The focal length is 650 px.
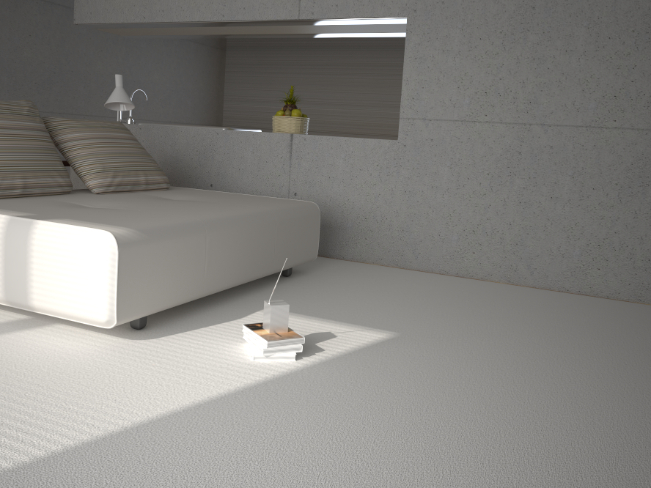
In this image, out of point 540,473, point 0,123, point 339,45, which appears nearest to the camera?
point 540,473

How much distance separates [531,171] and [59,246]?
3.27 m

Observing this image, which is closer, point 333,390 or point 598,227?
point 333,390

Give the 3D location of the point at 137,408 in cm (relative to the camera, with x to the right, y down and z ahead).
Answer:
(-66, 58, 231)

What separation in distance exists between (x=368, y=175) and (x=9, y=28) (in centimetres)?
429

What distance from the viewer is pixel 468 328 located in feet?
11.8

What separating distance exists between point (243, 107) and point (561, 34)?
6.55 meters

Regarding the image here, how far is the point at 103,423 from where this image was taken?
217cm

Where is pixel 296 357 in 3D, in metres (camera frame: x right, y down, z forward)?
(-0.13, 0.51, 2.94)

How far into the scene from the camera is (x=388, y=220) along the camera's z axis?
5191 millimetres

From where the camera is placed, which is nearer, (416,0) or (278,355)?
(278,355)

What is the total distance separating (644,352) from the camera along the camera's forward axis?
337 cm

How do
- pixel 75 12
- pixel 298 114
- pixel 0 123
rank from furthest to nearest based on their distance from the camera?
1. pixel 75 12
2. pixel 298 114
3. pixel 0 123

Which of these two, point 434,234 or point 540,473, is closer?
point 540,473

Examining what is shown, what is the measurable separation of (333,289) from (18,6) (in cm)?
496

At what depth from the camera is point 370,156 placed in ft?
17.0

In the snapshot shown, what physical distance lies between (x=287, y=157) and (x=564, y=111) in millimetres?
2235

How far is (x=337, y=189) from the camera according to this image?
534cm

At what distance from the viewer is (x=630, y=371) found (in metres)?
3.06

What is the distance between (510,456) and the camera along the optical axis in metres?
2.15

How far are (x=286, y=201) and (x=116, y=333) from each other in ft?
6.19

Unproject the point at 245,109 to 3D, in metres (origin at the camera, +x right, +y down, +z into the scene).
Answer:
(-1.29, -2.16, 10.27)

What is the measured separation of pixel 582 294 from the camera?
4662 mm
